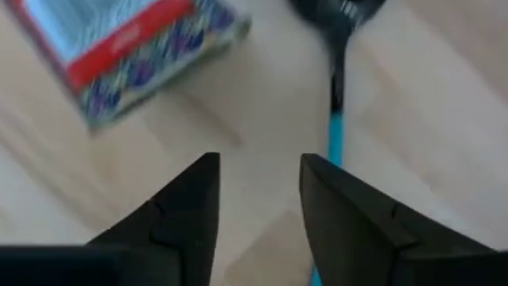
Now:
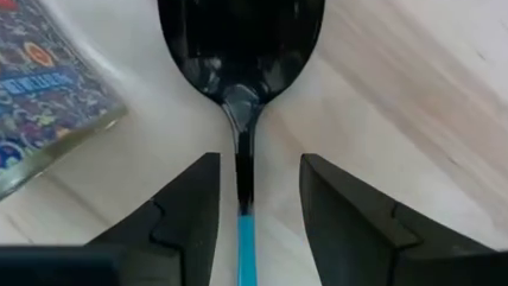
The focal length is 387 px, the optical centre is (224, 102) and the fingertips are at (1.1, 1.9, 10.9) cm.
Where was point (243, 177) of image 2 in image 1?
[337, 88]
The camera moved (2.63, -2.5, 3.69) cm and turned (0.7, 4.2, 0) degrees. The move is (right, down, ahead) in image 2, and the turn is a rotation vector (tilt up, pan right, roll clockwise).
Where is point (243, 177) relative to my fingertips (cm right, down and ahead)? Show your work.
Match in image 1: (337, 88)
Lens distortion: small
With the camera's turn undone = (337, 88) rotated by (-0.7, -4.2, 0) degrees = (307, 93)
Shift in y = 93 - 177 = -84 px
Pixels from centre = 93 - 102 = -9 px
Depth = (focal length × move down - pixels from centre × move ahead) / shift = (387 × (-2.5) - (-9) × 3.69) / (-84) = (-967.5 - (-33.21)) / (-84) = -934.29 / (-84) = 11.1 cm
Right of the camera = (x - centre x) × depth / focal length = (243 - 224) × 11.1 / 387 = 0.5 cm
Down from the camera = (y - centre y) × depth / focal length = (177 - 102) × 11.1 / 387 = 2.2 cm
Offset = (right, down, depth) - fingertips = (0.5, 2.2, 11.1) - (1.1, 1.9, 10.9) = (-0.6, 0.3, 0.2) cm
Between the fingers? yes
